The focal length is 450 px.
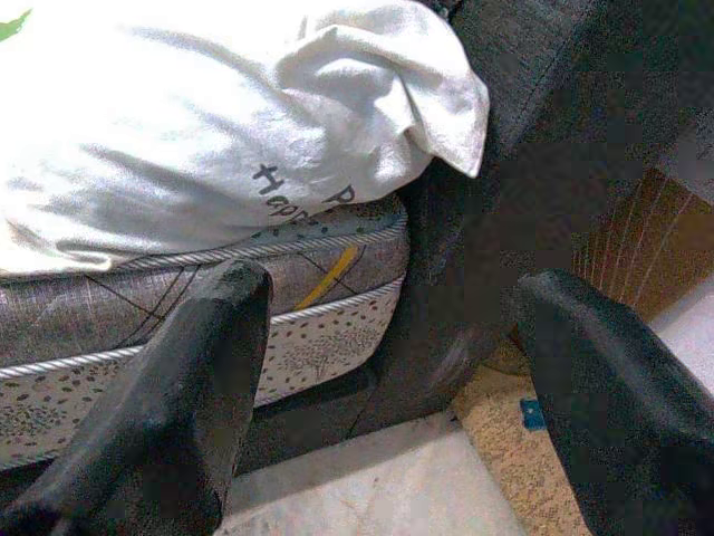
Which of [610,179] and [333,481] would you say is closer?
[610,179]

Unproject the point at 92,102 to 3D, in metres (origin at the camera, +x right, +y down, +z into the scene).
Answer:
(-0.153, -0.094, 0.264)

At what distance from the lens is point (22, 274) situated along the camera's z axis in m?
0.282

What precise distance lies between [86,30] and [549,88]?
294 millimetres

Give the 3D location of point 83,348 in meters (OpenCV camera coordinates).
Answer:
(-0.194, 0.060, 0.323)

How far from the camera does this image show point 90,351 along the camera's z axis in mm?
327

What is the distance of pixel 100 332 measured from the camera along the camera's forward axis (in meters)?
0.321

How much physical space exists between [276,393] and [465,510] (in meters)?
0.395

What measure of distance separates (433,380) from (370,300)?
0.265 metres

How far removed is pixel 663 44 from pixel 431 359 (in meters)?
0.402

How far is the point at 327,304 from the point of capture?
1.369 feet

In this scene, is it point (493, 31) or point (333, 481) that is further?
point (333, 481)

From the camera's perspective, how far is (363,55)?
283 mm

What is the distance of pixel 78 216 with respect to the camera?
0.282 m

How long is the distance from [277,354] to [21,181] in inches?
9.70

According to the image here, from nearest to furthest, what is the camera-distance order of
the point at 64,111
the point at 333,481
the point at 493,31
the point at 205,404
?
the point at 205,404, the point at 64,111, the point at 493,31, the point at 333,481

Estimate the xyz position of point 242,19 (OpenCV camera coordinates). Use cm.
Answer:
(-6.8, -14.6, 27.1)

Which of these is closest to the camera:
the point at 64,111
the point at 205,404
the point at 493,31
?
the point at 205,404

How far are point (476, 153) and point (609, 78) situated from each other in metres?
0.110

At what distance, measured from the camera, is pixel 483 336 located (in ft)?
1.953

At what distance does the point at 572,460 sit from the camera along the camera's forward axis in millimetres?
79

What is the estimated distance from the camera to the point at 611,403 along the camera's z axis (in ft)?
0.217

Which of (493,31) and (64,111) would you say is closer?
(64,111)
